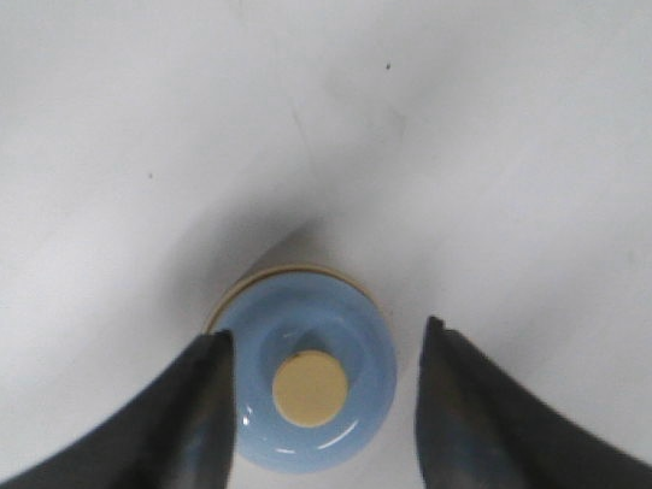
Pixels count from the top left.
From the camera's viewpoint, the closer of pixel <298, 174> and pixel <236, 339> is pixel <236, 339>.
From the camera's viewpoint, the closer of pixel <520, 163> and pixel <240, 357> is pixel <240, 357>.
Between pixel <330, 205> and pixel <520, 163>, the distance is 6.8cm.
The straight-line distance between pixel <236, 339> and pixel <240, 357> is 0.5cm.
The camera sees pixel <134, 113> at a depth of 18.9cm.
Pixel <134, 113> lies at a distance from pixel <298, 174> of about 5.6cm.
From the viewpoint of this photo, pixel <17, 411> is 18.7cm away.
